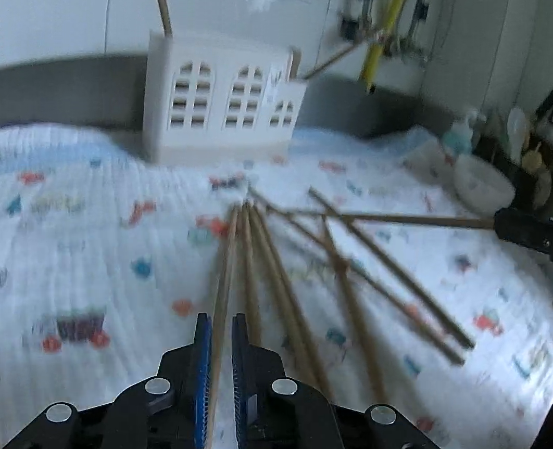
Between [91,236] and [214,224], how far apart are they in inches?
3.98

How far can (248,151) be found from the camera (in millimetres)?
378

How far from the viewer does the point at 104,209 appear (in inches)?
9.59

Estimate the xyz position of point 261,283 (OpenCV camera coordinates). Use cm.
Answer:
(-1.0, 4.2, 22.3)

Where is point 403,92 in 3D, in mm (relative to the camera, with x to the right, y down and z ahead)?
(286, -285, 621)

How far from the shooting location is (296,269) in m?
0.24

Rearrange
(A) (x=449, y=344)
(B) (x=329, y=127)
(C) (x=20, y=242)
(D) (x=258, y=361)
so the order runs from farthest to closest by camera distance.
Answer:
(B) (x=329, y=127) > (A) (x=449, y=344) > (C) (x=20, y=242) > (D) (x=258, y=361)

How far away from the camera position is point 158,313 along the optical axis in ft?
0.59

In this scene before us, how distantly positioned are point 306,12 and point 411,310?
43.8 centimetres

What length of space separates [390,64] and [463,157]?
0.23 meters

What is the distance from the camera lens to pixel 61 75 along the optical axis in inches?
11.16

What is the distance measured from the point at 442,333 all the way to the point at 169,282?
217mm

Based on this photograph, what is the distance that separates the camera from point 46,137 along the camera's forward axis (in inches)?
11.29

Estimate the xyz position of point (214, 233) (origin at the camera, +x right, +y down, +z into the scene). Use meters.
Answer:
(-0.050, 0.007, 0.255)

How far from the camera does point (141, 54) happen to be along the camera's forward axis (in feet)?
1.08

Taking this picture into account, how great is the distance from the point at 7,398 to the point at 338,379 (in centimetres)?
18.7

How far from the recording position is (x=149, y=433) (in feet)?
0.19

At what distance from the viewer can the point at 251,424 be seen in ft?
0.22

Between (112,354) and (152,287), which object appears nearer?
(112,354)

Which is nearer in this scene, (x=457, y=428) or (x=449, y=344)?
(x=457, y=428)

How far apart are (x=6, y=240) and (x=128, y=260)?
10.7 cm

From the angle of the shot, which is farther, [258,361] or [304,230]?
[304,230]

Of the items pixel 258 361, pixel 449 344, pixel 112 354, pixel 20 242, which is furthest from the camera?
pixel 449 344
